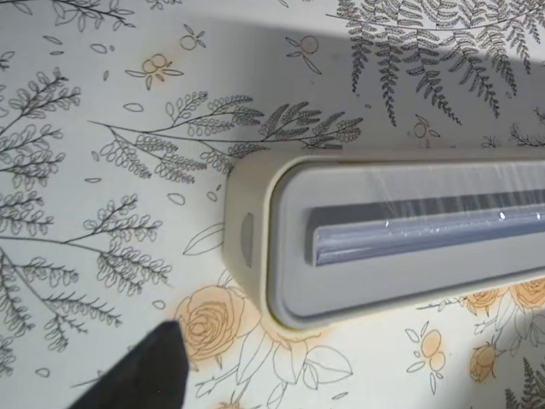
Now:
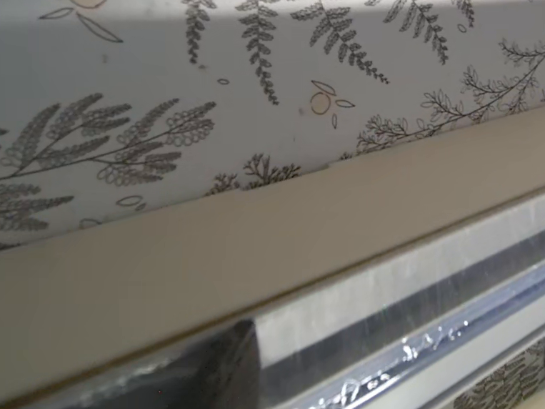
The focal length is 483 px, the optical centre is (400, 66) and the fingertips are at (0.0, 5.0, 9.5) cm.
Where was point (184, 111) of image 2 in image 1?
[346, 120]
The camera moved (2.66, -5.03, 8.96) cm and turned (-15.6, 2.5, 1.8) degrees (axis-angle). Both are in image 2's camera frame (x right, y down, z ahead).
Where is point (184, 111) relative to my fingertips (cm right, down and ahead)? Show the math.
In image 1: (346, 120)
Lens distortion: small
Without the rotation = (346, 120) rotated by (15.6, -2.5, -1.8) degrees = (324, -10)
Parallax in x = 324 - 184 = 140 px
Pixels from centre = 324 - 400 = -76 px
Depth = (focal length * move right - pixels from centre * move ahead) / parallax = (483 * 2.66 - (-76) * 8.96) / 140 = (1284.78 - (-680.96)) / 140 = 1965.74 / 140 = 14.0 cm
Right of the camera = (x - centre x) * depth / focal length = (184 - 400) * 14.0 / 483 = -6.3 cm
Down from the camera = (y - centre y) * depth / focal length = (111 - 66) * 14.0 / 483 = 1.3 cm
Offset = (right, down, depth) - fingertips = (-6.3, 1.3, 14.0) - (0.0, 5.0, 9.5) = (-6.3, -3.7, 4.5) cm
Between the fingers? no
